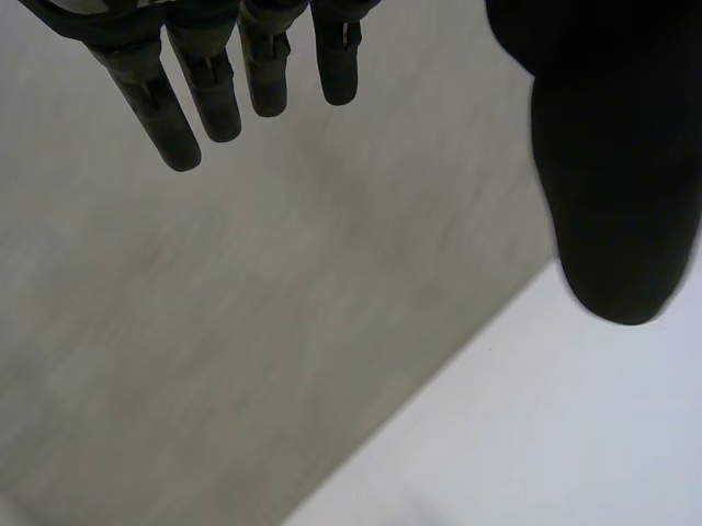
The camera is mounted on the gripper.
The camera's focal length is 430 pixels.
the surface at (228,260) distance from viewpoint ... 59.9 centimeters
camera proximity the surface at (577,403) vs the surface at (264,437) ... The surface at (577,403)
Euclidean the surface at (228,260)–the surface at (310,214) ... 13.6 centimeters
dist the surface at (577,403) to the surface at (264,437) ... 40.1 centimeters
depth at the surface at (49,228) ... 53.5 centimeters
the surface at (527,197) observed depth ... 75.5 centimeters
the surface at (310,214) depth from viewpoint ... 63.8 centimeters
